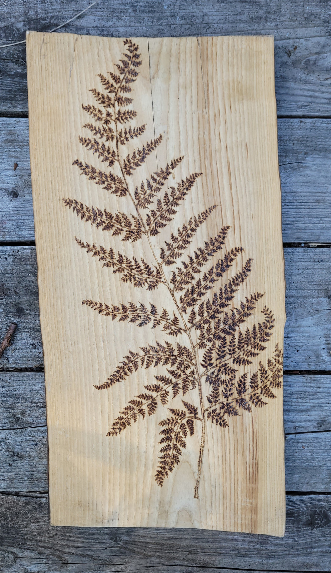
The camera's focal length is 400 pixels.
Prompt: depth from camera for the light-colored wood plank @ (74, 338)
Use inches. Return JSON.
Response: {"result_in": 17.4}

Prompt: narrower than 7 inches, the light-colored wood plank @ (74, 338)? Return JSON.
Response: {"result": false}

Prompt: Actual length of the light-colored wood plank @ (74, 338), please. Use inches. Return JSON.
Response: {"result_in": 21.3}

